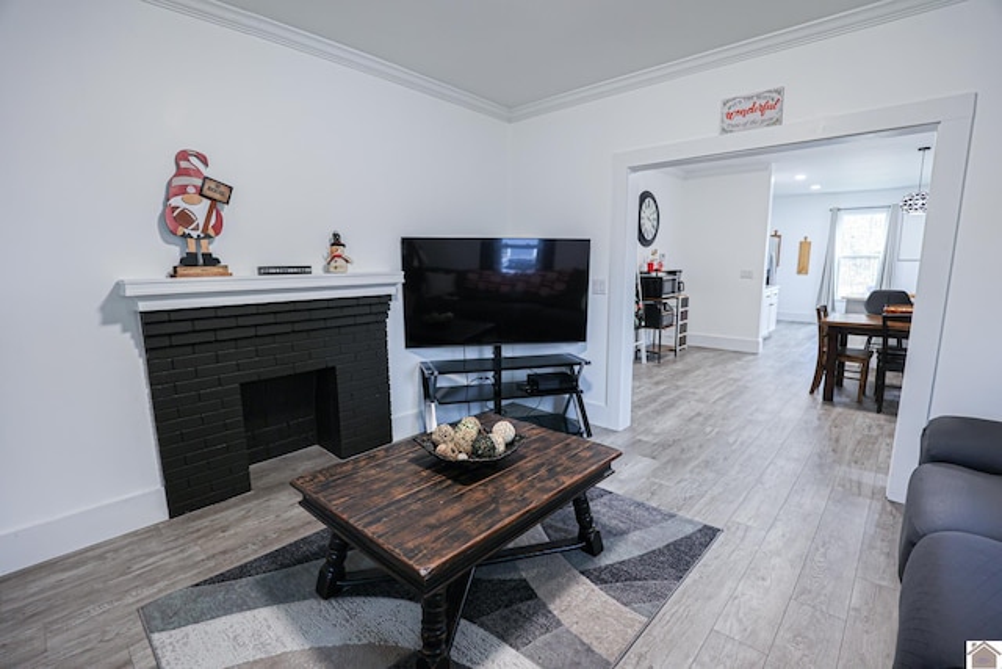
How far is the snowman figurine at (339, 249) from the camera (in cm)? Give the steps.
Edge pixels: (338, 232), (333, 273)
True size ≈ 27.1 cm
Apparent size = √((338 − 333)² + (273 − 232)²) = 41 px
Focal length ≈ 460 px
Distance = focal length × true size ÷ apparent size = 460 × 27.1 ÷ 41 = 304.0 cm
